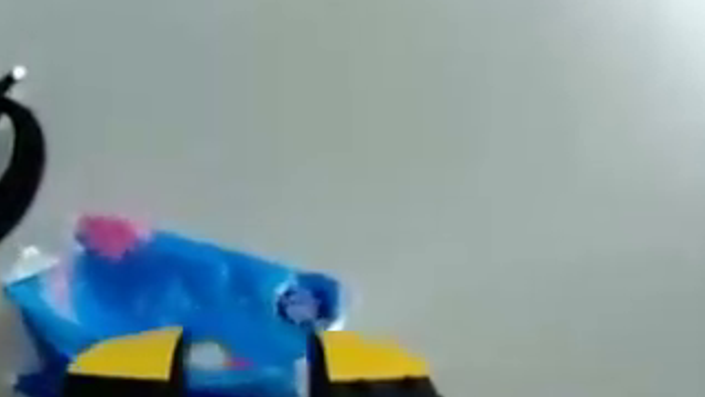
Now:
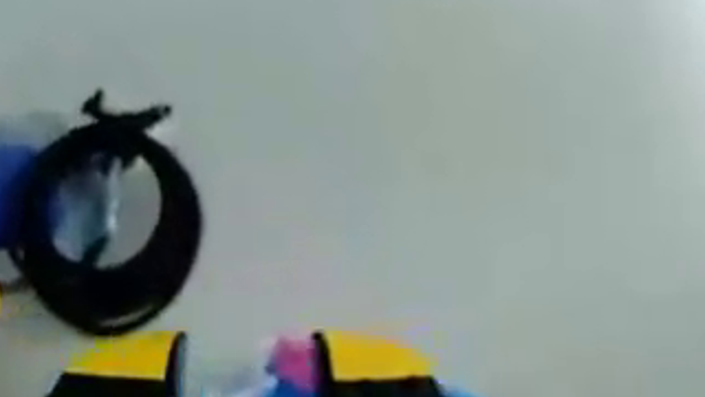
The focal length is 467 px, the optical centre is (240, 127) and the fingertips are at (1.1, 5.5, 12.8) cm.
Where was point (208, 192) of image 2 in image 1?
[54, 137]
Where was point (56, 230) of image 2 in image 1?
out of view
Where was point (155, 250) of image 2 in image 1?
[9, 181]
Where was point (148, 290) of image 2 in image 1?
out of view
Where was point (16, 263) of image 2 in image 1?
out of view
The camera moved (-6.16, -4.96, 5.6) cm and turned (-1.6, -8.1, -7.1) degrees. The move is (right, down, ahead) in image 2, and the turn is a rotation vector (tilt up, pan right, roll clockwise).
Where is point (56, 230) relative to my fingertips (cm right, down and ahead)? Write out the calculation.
Match in image 1: out of view, so can't triangulate
Depth by eye ≈ 23.5 cm
Right of the camera ≈ -10.0 cm
Down from the camera ≈ 5.6 cm
Offset = (right, down, depth) − fingertips = (-10.0, 5.6, 23.5) − (1.1, 5.5, 12.8) = (-11.1, 0.1, 10.7) cm
If I closed now, would that point be between the fingertips? no
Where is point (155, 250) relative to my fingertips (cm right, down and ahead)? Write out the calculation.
Match in image 1: (9, 181)
Lens distortion: large, but it has little effect on this depth
Without the rotation = (9, 181) rotated by (1.6, 8.1, 7.1) degrees = (83, 142)
Disparity in y = 142 − 250 = -108 px
Pixels from centre = 142 − 127 = 15 px
Depth = (focal length × move down − pixels from centre × move ahead) ÷ disparity = (467 × (-4.96) − 15 × 5.6) ÷ (-108) = (-2316.32 − 84) ÷ (-108) = -2400.32 ÷ (-108) = 22.2 cm
Right of the camera ≈ -4.2 cm
Down from the camera ≈ 6.1 cm
Offset = (right, down, depth) − fingertips = (-4.2, 6.1, 22.2) − (1.1, 5.5, 12.8) = (-5.3, 0.6, 9.4) cm
If I closed now, would that point be between the fingertips? no
